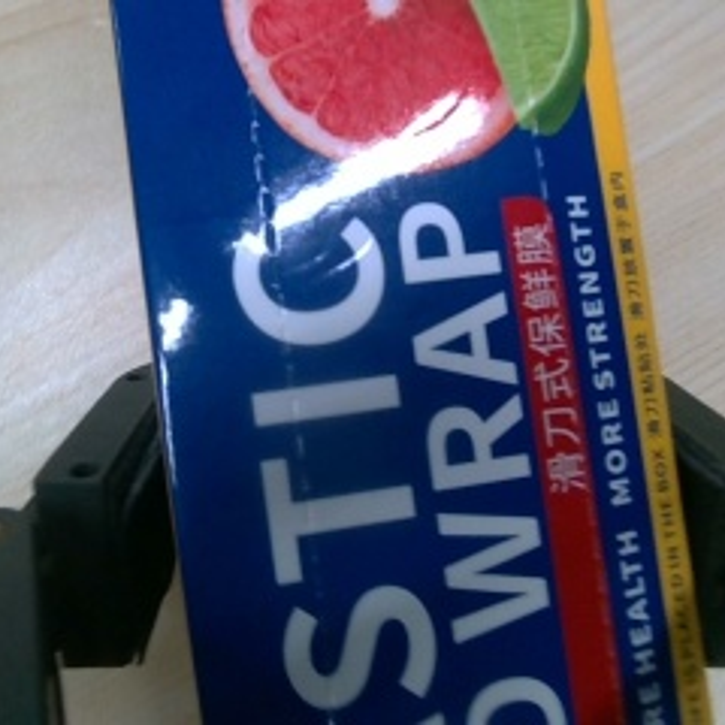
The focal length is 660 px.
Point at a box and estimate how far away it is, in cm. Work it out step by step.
Position in the image: (430, 521)
Opposite edges: (158, 392), (653, 330)
Size in pixels = √((653 − 158)² + (392 − 330)²) = 499 px
Real size ≈ 4.4 cm
Distance = focal length × real size ÷ size in pixels = 660 × 4.4 ÷ 499 = 5.8 cm
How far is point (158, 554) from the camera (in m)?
0.077
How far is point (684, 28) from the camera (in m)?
0.132
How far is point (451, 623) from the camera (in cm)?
5.4
